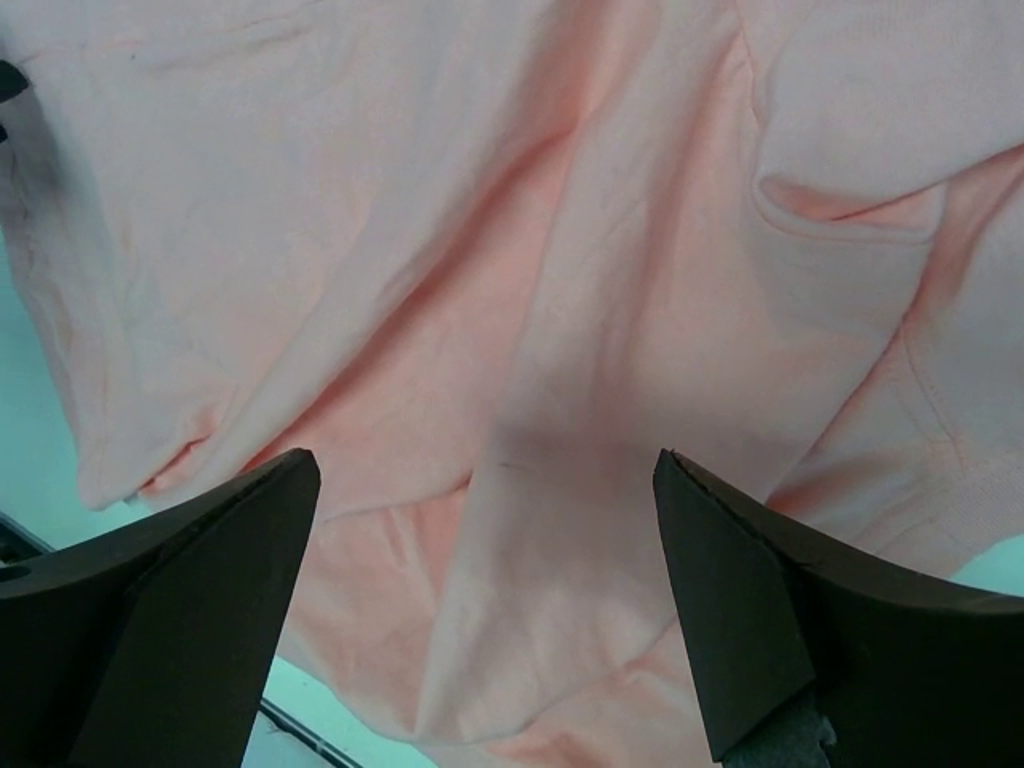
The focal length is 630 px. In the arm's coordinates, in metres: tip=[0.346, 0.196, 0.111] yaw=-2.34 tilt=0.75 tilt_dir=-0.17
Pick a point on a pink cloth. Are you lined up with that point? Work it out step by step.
Pink cloth: at (482, 252)
Going straight down, the gripper lands at: (605, 382)
Gap right in the picture ≈ -0.052 m
Gap up in the picture ≈ 0.043 m
Picture right, in the arm's axes = (cos(yaw), sin(yaw)) = (cos(-2.34), sin(-2.34)) = (-0.696, -0.718)
Picture up, in the arm's axes = (-sin(yaw), cos(yaw)) = (0.718, -0.696)
Move = gap right * picture right + gap up * picture up = -0.052 * (-0.696, -0.718) + 0.043 * (0.718, -0.696) = (0.067, 0.007) m
Target = tip + move = (0.346, 0.196) + (0.067, 0.007) = (0.413, 0.203) m
Distance to move = sqrt(0.067^2 + 0.007^2) = 0.067 m
Lined up (within 0.02 m)? 0.067 >= 0.02, so no
